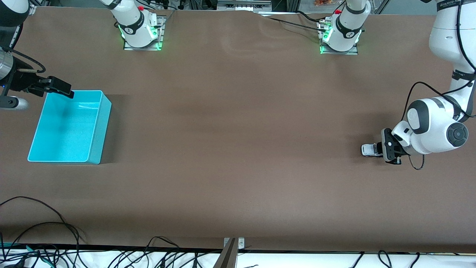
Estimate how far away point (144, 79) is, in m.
1.20
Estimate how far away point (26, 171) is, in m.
1.05
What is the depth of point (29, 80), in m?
0.58
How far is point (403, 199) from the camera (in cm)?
101.4
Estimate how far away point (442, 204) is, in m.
1.01
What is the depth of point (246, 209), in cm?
100.4
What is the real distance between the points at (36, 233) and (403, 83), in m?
1.76
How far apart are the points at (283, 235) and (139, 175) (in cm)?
64.9
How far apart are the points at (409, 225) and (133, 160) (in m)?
1.19
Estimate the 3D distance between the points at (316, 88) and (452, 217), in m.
0.78
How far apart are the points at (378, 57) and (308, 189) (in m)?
0.78
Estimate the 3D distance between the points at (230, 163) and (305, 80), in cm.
55.3
